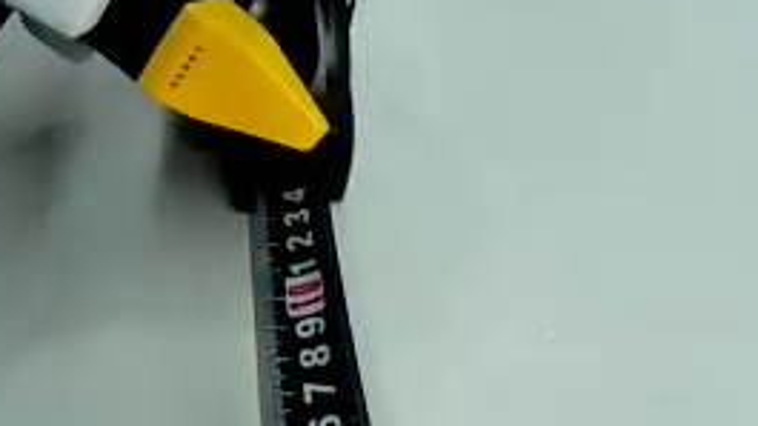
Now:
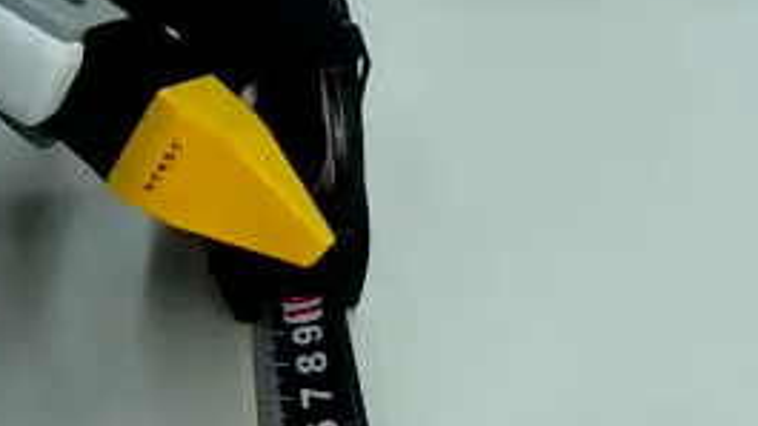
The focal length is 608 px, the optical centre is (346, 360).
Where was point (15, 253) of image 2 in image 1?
[29, 173]
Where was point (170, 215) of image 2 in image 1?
[190, 109]
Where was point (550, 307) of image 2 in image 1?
[526, 215]
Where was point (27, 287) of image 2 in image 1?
[44, 199]
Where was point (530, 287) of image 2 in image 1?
[507, 198]
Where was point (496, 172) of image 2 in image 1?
[479, 103]
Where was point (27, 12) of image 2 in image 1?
out of view
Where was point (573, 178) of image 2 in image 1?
[551, 110]
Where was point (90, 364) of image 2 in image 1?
[102, 261]
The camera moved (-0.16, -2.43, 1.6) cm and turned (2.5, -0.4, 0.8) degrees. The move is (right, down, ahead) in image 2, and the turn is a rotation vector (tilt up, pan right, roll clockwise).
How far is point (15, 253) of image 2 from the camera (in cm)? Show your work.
Same point in image 1: (29, 173)
Lens distortion: too large to triangulate
Estimated depth ≈ 19.8 cm
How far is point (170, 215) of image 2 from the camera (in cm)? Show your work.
Same point in image 1: (190, 109)
Lens distortion: too large to triangulate
Estimated depth ≈ 12.7 cm
